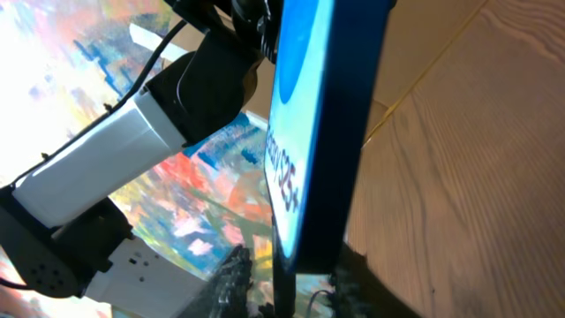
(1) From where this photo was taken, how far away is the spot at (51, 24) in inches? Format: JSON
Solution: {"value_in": 32.4}
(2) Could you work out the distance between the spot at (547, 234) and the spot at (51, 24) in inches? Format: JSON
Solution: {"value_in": 45.7}
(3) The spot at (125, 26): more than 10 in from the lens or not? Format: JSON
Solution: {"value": true}
